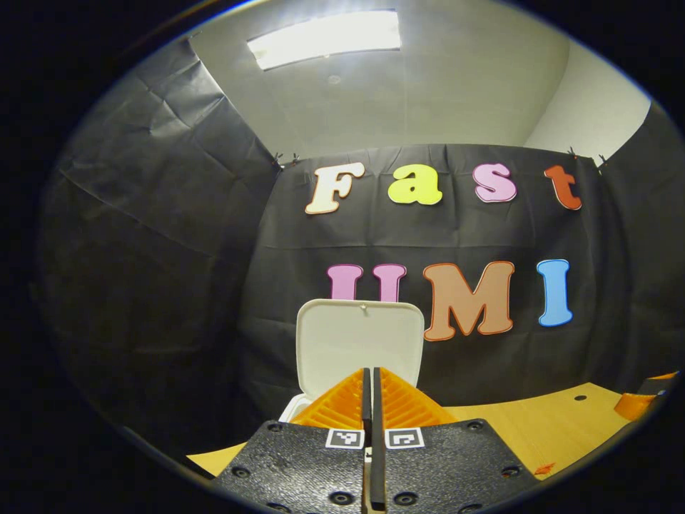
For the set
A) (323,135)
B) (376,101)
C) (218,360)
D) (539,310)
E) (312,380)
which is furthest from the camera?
(323,135)

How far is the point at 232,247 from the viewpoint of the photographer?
0.90 metres

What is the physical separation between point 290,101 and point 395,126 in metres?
1.04

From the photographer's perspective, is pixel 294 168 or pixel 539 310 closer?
pixel 539 310

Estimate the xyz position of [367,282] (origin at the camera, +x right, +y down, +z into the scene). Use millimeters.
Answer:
(86, 102, 789)

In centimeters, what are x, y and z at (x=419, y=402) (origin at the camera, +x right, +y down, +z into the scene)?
(3.7, 8.8, 9.1)

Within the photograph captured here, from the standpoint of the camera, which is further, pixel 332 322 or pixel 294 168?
pixel 294 168

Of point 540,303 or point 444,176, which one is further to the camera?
point 444,176

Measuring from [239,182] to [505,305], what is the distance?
3.904 feet

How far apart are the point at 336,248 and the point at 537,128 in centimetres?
230.5

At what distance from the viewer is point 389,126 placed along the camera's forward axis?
5.837 ft

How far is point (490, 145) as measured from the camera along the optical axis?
0.79 meters

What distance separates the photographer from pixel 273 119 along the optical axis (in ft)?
5.82

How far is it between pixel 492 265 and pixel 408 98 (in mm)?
1778

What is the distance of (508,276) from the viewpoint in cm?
61.7

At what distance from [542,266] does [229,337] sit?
1.31 meters

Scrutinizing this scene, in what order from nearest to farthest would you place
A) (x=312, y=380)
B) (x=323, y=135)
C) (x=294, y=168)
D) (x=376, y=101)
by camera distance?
1. (x=312, y=380)
2. (x=294, y=168)
3. (x=376, y=101)
4. (x=323, y=135)

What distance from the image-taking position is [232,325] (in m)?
0.90

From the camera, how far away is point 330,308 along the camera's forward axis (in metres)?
0.31

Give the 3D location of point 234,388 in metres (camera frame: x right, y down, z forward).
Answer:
(-0.554, 0.706, 0.830)

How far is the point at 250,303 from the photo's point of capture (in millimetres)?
944

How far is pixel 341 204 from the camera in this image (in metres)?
0.95

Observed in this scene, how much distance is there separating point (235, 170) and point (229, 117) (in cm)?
27.8
